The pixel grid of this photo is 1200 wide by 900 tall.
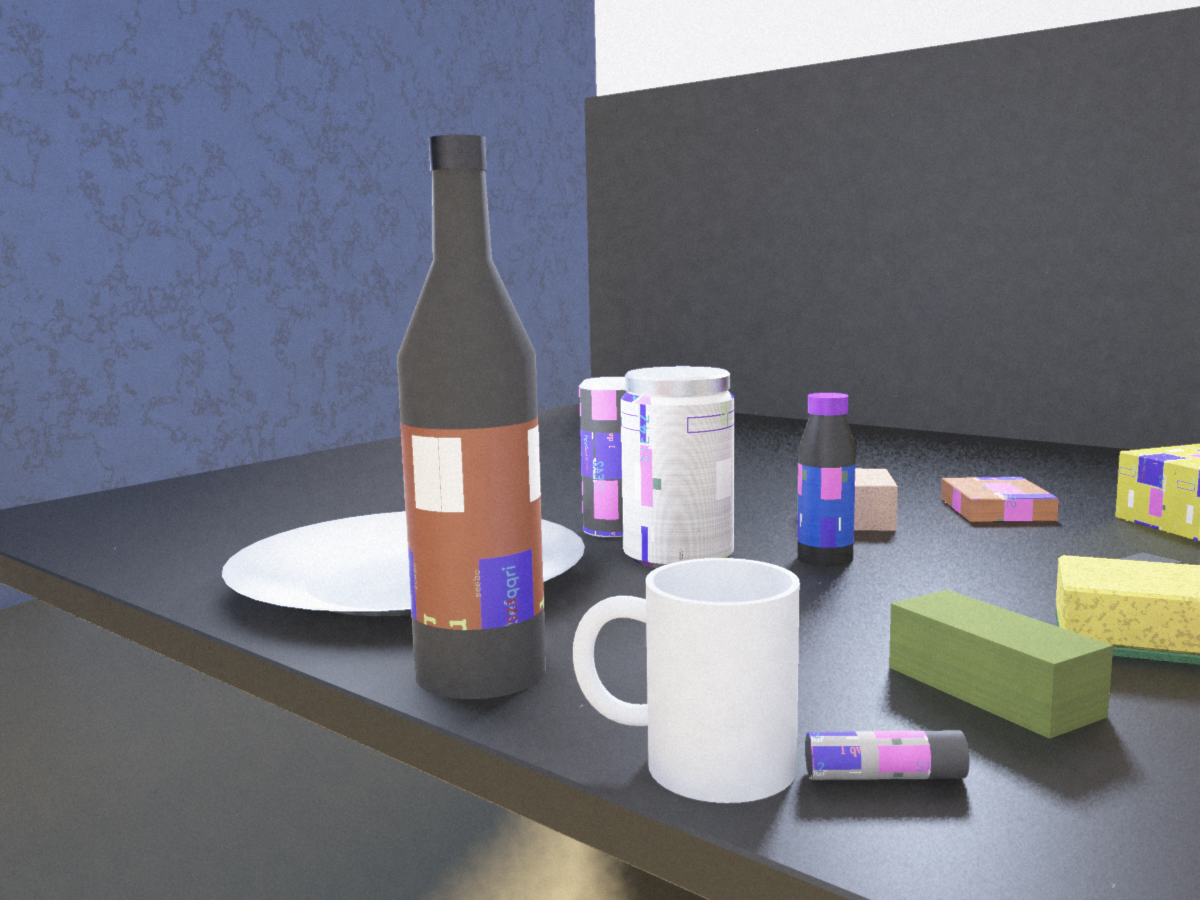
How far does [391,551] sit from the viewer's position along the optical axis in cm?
85.4

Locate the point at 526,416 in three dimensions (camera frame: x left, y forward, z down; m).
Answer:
(0.040, 0.564, -0.018)

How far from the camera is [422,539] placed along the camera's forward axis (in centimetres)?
56.6

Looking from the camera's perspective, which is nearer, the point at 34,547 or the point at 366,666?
the point at 366,666

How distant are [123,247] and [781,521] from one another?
8.398ft

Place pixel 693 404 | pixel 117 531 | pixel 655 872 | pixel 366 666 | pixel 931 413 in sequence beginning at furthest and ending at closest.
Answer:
pixel 931 413, pixel 117 531, pixel 693 404, pixel 366 666, pixel 655 872

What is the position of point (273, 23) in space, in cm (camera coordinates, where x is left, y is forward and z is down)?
(105.1, 336.4, -137.3)

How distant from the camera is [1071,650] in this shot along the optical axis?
0.522m

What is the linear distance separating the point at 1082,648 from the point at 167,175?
3.059 meters

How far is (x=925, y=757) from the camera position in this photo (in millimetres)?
467

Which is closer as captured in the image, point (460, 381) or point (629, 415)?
point (460, 381)

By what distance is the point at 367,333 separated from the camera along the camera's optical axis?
12.712 ft

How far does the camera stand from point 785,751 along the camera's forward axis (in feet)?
1.532

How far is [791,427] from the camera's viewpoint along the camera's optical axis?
4.723ft

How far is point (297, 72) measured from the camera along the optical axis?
11.393 feet

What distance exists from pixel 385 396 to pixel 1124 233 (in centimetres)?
313.2

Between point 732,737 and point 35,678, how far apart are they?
2.188 meters
